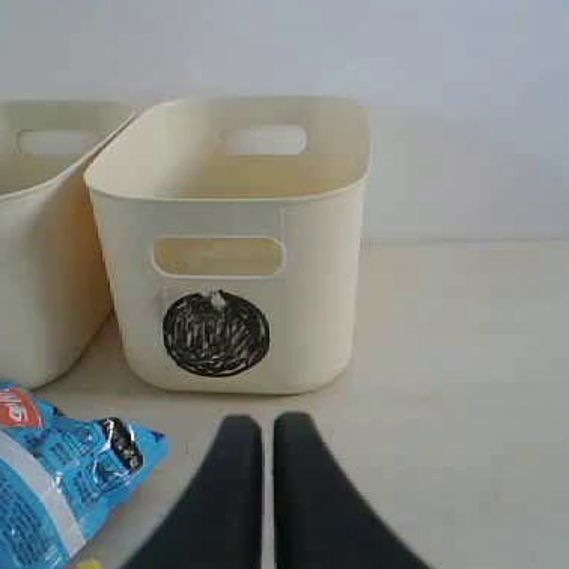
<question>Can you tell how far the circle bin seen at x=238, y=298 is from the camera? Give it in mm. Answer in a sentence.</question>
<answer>In camera coordinates, the circle bin seen at x=238, y=298 has a depth of 446 mm.</answer>
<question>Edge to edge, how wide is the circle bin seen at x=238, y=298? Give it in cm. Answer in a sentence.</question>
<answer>Side to side, the width of the circle bin seen at x=238, y=298 is about 15.6 cm.</answer>
